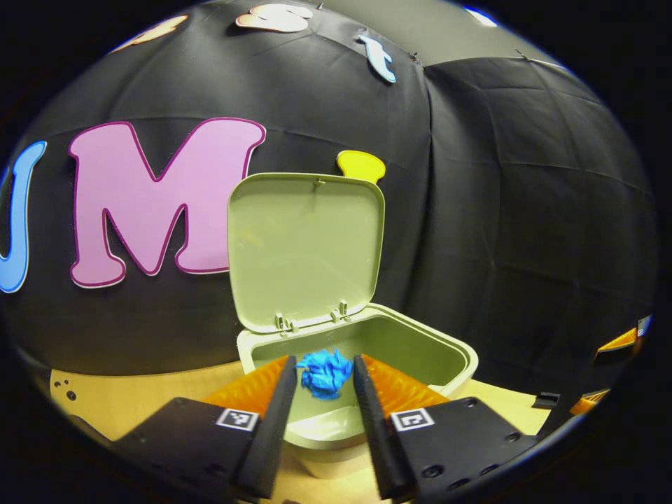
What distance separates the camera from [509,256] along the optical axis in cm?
59.9

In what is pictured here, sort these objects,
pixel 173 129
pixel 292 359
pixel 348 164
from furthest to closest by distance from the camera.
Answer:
1. pixel 348 164
2. pixel 173 129
3. pixel 292 359

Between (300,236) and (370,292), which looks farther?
(370,292)

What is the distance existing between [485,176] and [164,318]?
1010 mm

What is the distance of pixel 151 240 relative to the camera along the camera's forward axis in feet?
0.83

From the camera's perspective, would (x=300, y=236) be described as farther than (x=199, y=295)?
No

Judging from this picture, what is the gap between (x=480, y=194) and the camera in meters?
0.66

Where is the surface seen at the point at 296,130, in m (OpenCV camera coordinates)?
(-0.071, -0.266, 0.367)

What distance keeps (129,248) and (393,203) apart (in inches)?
24.60

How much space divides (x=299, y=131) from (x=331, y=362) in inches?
16.89

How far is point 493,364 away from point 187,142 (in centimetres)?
111.3

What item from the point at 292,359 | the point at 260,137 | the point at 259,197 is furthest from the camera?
the point at 260,137

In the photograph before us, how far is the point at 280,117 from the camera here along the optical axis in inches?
13.35

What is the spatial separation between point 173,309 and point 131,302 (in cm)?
8.3

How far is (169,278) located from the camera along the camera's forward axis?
290mm

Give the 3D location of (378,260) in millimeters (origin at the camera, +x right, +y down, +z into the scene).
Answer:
(55, 13, 289)

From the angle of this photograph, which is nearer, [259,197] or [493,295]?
[259,197]

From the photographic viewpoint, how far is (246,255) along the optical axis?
204 millimetres

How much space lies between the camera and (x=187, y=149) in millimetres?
253

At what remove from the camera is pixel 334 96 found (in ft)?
1.29

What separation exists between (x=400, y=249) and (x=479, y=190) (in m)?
0.40

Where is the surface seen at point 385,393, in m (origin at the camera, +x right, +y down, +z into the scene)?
(0.024, 0.073, 0.082)

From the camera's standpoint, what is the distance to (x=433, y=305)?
79.7 centimetres
